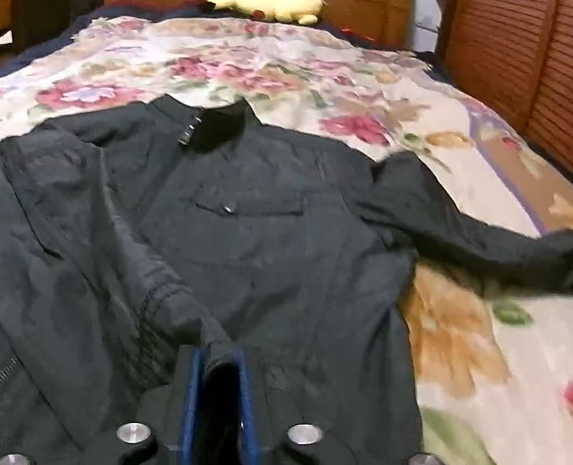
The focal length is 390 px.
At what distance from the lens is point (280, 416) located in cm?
7.9

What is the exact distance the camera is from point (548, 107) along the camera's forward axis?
0.76 metres

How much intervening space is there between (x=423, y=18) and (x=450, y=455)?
2015mm

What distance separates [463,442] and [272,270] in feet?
0.63

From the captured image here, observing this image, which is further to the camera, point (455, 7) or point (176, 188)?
point (455, 7)

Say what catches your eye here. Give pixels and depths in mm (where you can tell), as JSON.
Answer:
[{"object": "black jacket", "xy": [261, 207], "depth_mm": 360}, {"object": "floral blanket", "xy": [466, 321]}]

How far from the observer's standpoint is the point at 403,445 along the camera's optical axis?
191mm

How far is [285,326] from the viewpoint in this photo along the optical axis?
0.26 meters

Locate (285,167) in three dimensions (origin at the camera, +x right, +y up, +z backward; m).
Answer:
(0.000, 0.068, -0.422)

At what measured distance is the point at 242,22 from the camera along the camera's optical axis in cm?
142.1

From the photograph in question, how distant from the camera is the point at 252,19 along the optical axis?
1.47 meters

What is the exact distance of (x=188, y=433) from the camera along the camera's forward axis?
0.232 feet

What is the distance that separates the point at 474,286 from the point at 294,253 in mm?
184

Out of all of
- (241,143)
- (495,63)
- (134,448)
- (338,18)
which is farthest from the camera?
(338,18)

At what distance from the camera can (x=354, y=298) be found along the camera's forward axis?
0.924 ft

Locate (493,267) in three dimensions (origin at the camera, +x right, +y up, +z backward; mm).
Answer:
(196, -31, -341)

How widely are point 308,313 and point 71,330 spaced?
0.15m

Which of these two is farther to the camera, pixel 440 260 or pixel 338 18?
pixel 338 18
